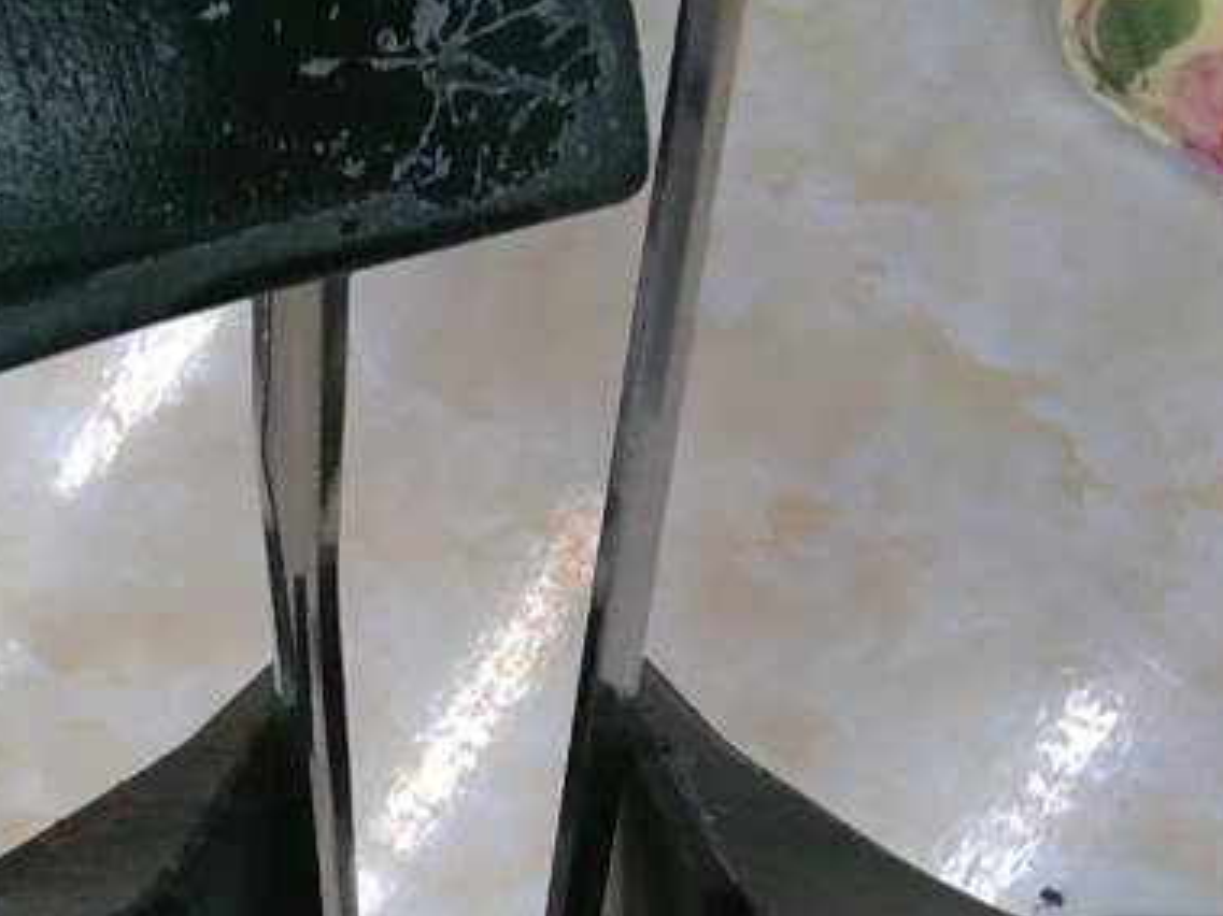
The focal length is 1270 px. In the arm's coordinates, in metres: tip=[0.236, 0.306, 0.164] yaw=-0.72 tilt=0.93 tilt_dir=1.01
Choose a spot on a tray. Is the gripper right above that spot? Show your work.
Tray: at (1185, 8)
Going straight down, the gripper lands at: (605, 608)
Error right in the picture ~ 0.125 m
Error up in the picture ~ 0.129 m
Picture right, in the arm's axes = (cos(yaw), sin(yaw)) = (cos(-0.72), sin(-0.72)) = (0.752, -0.659)
Picture up, in the arm's axes = (-sin(yaw), cos(yaw)) = (0.659, 0.752)
Move = error right * picture right + error up * picture up = 0.125 * (0.752, -0.659) + 0.129 * (0.659, 0.752) = (0.179, 0.015) m
Goal = tip + move = (0.236, 0.306) + (0.179, 0.015) = (0.415, 0.321) m
Length of the move = sqrt(0.179**2 + 0.015**2) = 0.180 m
Lined up (within 0.02 m)? 0.180 >= 0.02, so no
